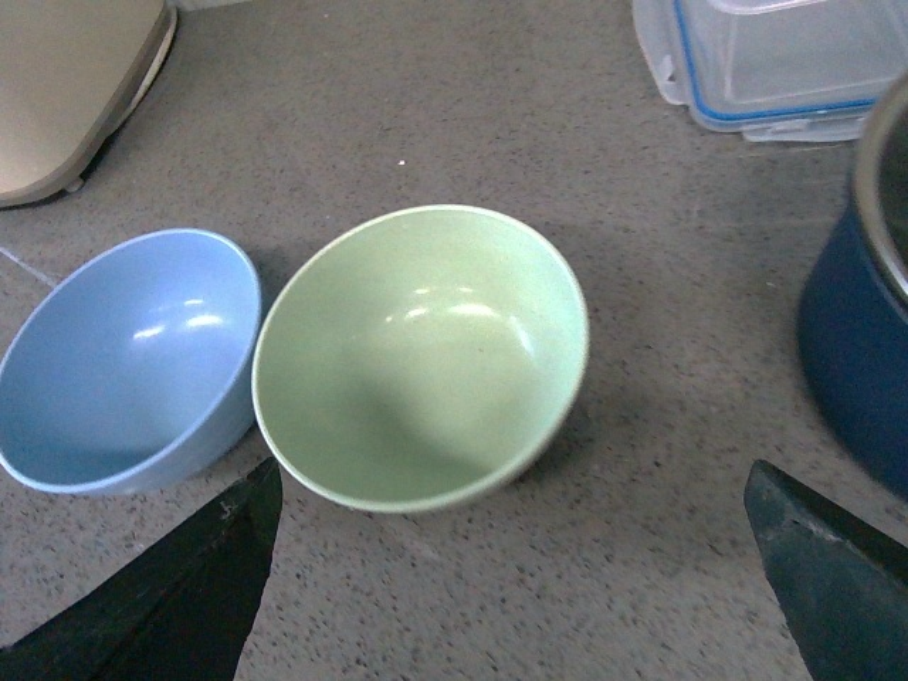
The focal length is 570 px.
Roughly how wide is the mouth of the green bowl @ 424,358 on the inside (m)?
0.127 meters

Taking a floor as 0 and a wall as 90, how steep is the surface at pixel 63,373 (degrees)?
61 deg

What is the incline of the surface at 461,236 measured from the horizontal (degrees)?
66 deg

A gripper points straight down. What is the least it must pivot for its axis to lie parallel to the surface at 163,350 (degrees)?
60 deg

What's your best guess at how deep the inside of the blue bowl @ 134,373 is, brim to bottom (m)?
0.055 meters

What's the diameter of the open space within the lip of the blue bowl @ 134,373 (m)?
0.131 meters

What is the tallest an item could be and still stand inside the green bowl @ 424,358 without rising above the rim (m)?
0.056 meters

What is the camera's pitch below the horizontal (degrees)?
57 deg

